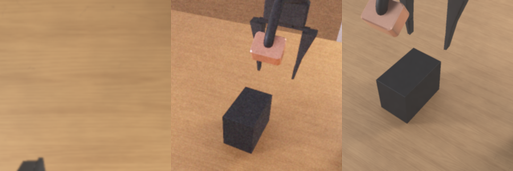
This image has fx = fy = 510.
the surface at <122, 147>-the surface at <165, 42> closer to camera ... The surface at <165, 42>.
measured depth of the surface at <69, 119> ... 42.1 cm.
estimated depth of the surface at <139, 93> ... 39.9 cm.
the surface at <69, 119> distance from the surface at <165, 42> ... 10.4 cm.
